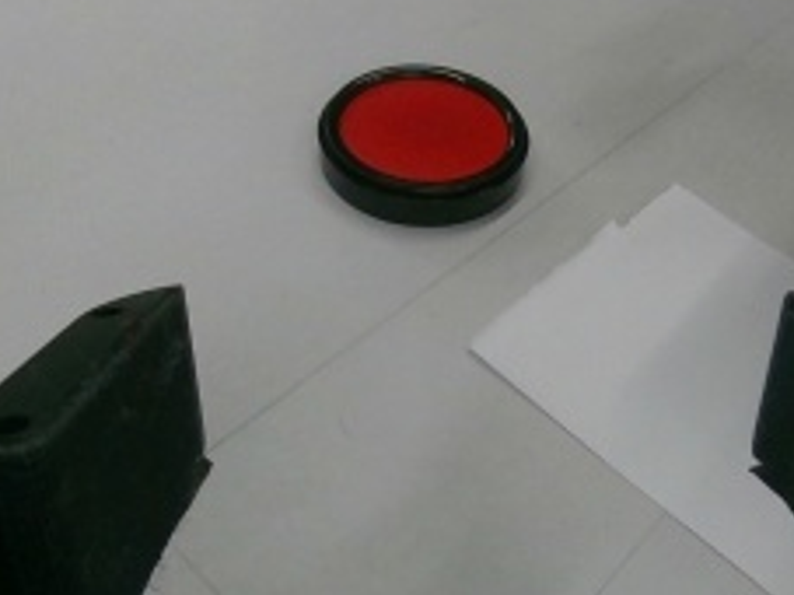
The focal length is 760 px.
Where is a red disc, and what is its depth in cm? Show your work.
Pixel: (421, 131)
Endpoints: (341, 131), (508, 131)
Size in the image = 508 - 341 = 167 px
Actual size ≈ 5.5 cm
Depth = focal length × actual size / size in the image = 760 × 5.5 / 167 = 25.0 cm
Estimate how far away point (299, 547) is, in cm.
17.7
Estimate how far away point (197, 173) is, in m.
0.245
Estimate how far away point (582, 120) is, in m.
0.276
